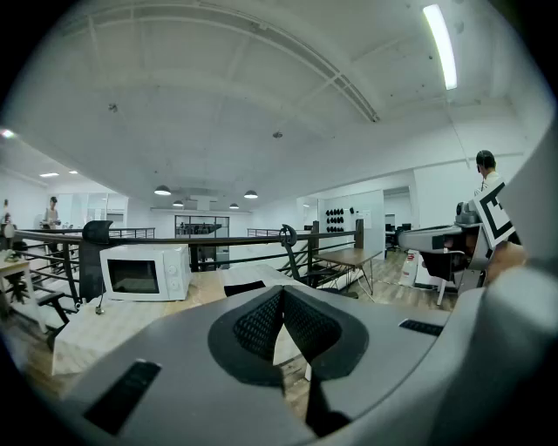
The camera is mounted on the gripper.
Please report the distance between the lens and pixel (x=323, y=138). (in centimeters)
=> 311.9 cm.
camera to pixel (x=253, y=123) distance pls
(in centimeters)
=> 256.2 cm.
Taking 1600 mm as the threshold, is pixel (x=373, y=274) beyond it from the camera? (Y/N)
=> Y.
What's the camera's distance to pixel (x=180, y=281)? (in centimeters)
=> 49.1 cm.
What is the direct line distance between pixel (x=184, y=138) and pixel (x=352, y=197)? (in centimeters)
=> 571.9 cm.
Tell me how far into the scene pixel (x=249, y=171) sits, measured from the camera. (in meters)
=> 4.618 m.
